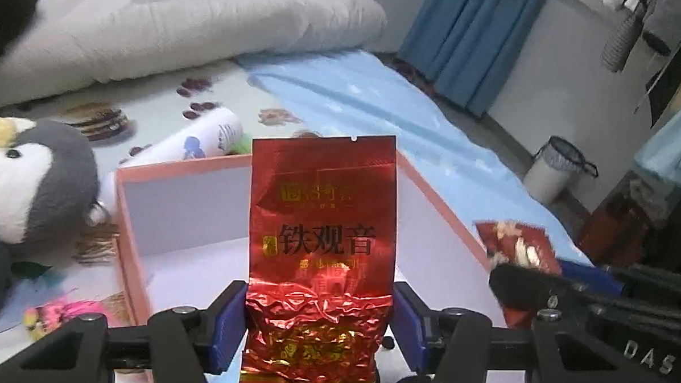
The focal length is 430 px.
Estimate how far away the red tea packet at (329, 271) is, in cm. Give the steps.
Physical span ≈ 5.1 cm
Opposite edges: (248, 266), (393, 275)
Apparent span = √((393 − 248)² + (275 − 266)²) = 145 px
Depth = focal length × physical span ÷ apparent span = 430 × 5.1 ÷ 145 = 15.1 cm
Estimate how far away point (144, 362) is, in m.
0.09
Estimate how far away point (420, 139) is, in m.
0.73
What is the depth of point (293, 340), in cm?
13.9
